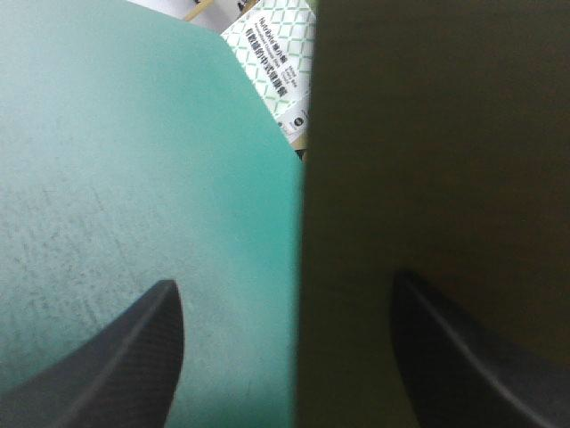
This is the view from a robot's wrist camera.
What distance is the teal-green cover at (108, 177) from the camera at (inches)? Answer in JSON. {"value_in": 17.0}
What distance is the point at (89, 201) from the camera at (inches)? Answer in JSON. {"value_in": 15.7}
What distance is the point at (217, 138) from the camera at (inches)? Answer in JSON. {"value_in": 25.6}
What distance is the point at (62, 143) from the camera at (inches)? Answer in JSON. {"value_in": 16.2}
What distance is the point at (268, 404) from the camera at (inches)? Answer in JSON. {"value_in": 16.9}
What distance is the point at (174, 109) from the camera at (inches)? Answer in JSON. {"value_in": 23.7}
